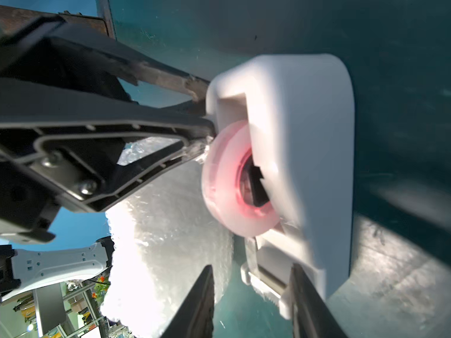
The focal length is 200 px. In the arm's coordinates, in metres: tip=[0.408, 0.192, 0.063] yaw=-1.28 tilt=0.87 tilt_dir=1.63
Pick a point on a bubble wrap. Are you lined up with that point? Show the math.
Bubble wrap: at (169, 237)
Going straight down, the gripper lands at: (278, 261)
Error right in the image ≈ -0.075 m
Error up in the image ≈ -0.009 m, after correcting for the viewing angle (in raw pixels, the point is above the landing spot)
Image right, in the arm's axes = (cos(yaw), sin(yaw)) = (cos(-1.28), sin(-1.28)) = (0.287, -0.958)
Image up, in the arm's axes = (-sin(yaw), cos(yaw)) = (0.958, 0.287)
Move = error right * image right + error up * image up = -0.075 * (0.287, -0.958) + (-0.009) * (0.958, 0.287) = (-0.030, 0.069) m
New position = tip + move = (0.408, 0.192) + (-0.030, 0.069) = (0.378, 0.261) m
Length of the move = sqrt((-0.030)^2 + 0.069^2) = 0.075 m
Lined up (within 0.02 m)? 0.075 >= 0.02, so no
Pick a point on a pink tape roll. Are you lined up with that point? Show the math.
Pink tape roll: at (248, 220)
Going straight down, the gripper lands at: (278, 261)
Error right in the image ≈ -0.001 m
Error up in the image ≈ 0.032 m
Image right, in the arm's axes = (cos(yaw), sin(yaw)) = (cos(-1.28), sin(-1.28)) = (0.287, -0.958)
Image up, in the arm's axes = (-sin(yaw), cos(yaw)) = (0.958, 0.287)
Move = error right * image right + error up * image up = -0.001 * (0.287, -0.958) + 0.032 * (0.958, 0.287) = (0.030, 0.010) m
New position = tip + move = (0.408, 0.192) + (0.030, 0.010) = (0.438, 0.202) m
Length of the move = sqrt(0.030^2 + 0.010^2) = 0.032 m
Lined up (within 0.02 m)? 0.032 >= 0.02, so no
